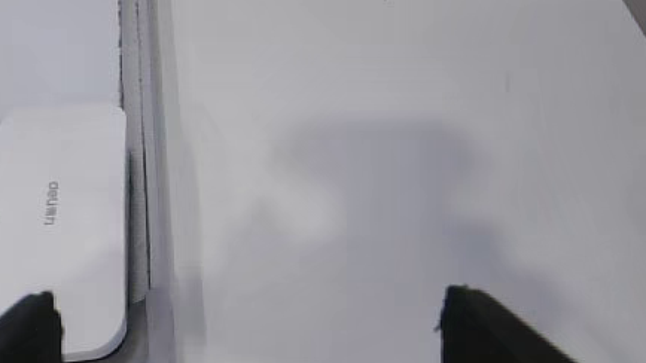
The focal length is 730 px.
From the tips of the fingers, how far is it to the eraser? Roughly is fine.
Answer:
7 inches
